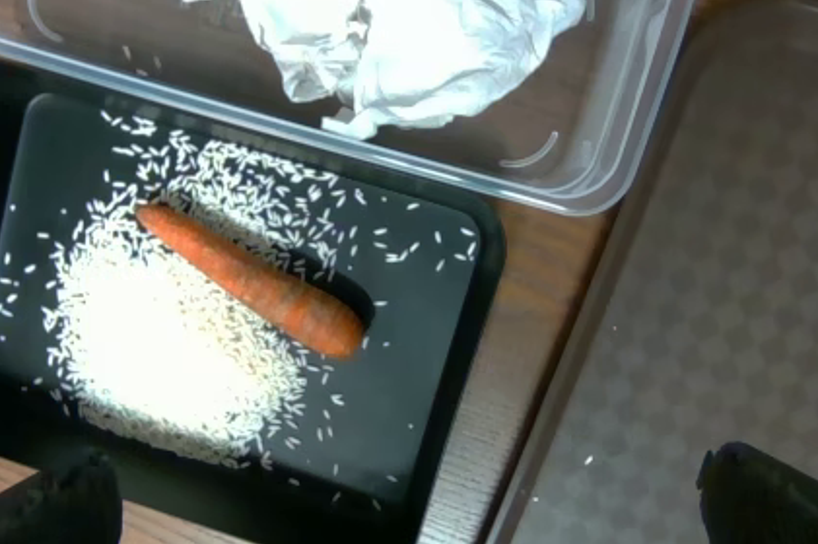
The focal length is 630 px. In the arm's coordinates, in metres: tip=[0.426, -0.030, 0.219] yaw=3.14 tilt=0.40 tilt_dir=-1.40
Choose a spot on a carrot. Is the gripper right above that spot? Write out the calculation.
Carrot: pixel (294, 306)
Going straight down, the gripper lands at: (435, 295)
Offset right in the image ≈ -0.067 m
Offset up in the image ≈ -0.003 m
Image right, in the arm's axes = (cos(yaw), sin(yaw)) = (cos(3.14), sin(3.14)) = (-1.000, 0.002)
Image up, in the arm's axes = (-sin(yaw), cos(yaw)) = (-0.002, -1.000)
Move = offset right × image right + offset up × image up = -0.067 × (-1.000, 0.002) + (-0.003) × (-0.002, -1.000) = (0.067, 0.003) m
Target = tip + move = (0.426, -0.030) + (0.067, 0.003) = (0.493, -0.027) m
Distance to move = √(0.067² + 0.003²) = 0.067 m
Lined up (within 0.02 m)? 0.067 ≥ 0.02, so no
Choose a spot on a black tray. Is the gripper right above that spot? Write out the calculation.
Black tray: pixel (26, 136)
Going straight down, the gripper lands at: (435, 295)
Offset right in the image ≈ -0.219 m
Offset up in the image ≈ 0.080 m
Image right, in the arm's axes = (cos(yaw), sin(yaw)) = (cos(3.14), sin(3.14)) = (-1.000, 0.002)
Image up, in the arm's axes = (-sin(yaw), cos(yaw)) = (-0.002, -1.000)
Move = offset right × image right + offset up × image up = -0.219 × (-1.000, 0.002) + 0.080 × (-0.002, -1.000) = (0.219, -0.080) m
Target = tip + move = (0.426, -0.030) + (0.219, -0.080) = (0.645, -0.110) m
Distance to move = √(0.219² + (-0.080)²) = 0.233 m
Lined up (within 0.02 m)? 0.233 ≥ 0.02, so no
